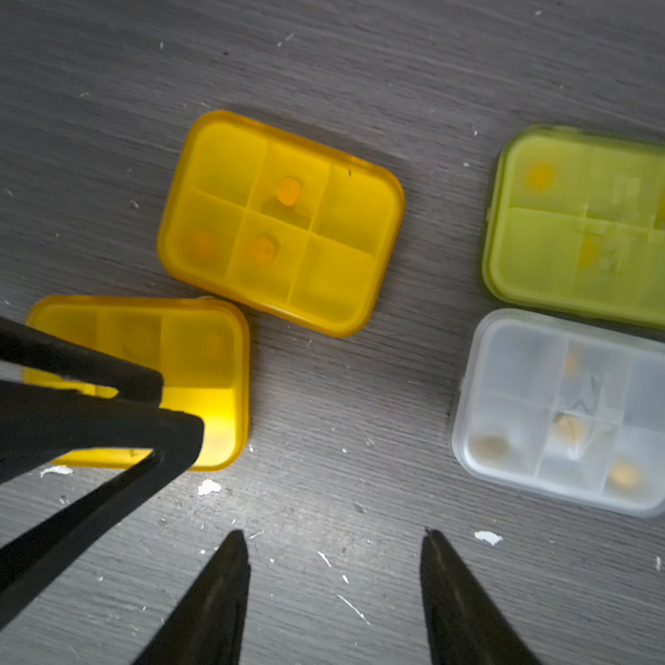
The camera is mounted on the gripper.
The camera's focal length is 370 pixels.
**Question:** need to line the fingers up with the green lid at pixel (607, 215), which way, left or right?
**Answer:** right

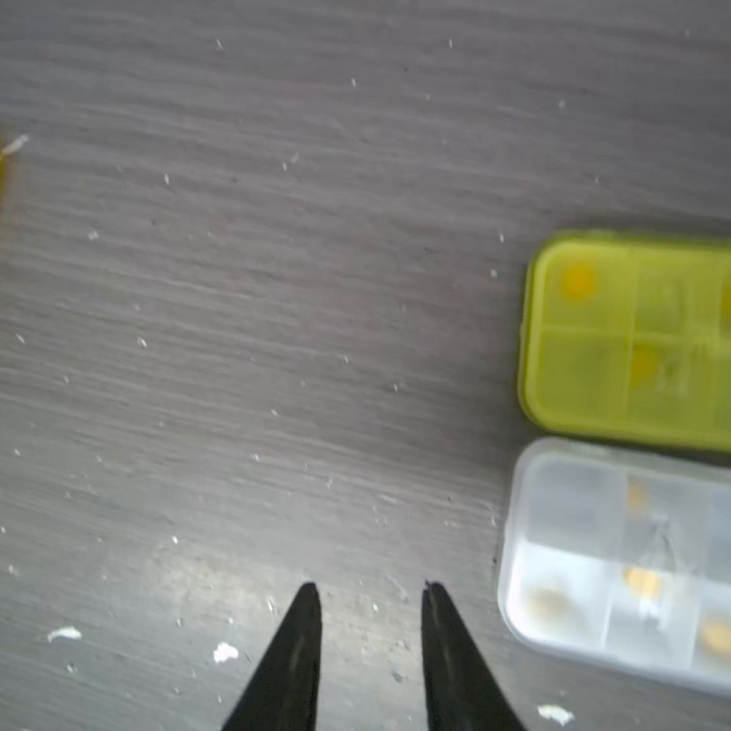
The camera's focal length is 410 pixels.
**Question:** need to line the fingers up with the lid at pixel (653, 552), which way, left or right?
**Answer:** right

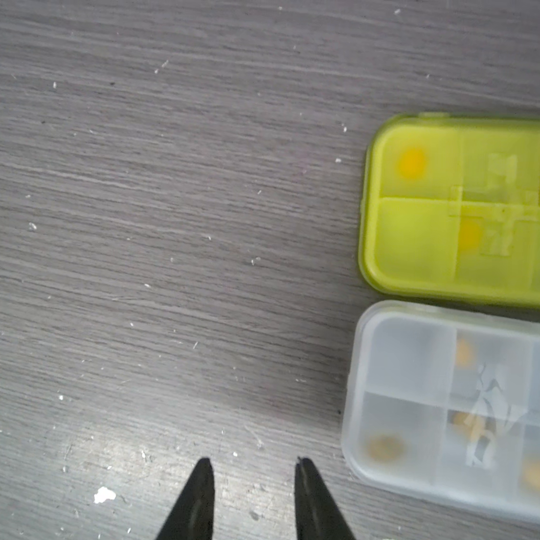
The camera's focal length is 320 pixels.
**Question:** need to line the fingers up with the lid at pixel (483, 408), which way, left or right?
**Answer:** right

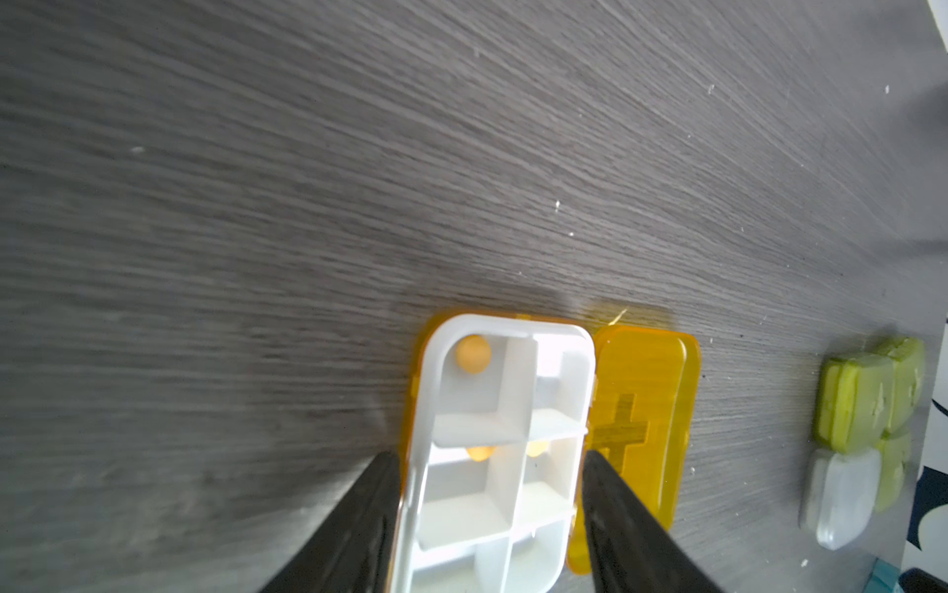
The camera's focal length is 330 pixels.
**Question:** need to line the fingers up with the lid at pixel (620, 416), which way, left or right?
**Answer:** right

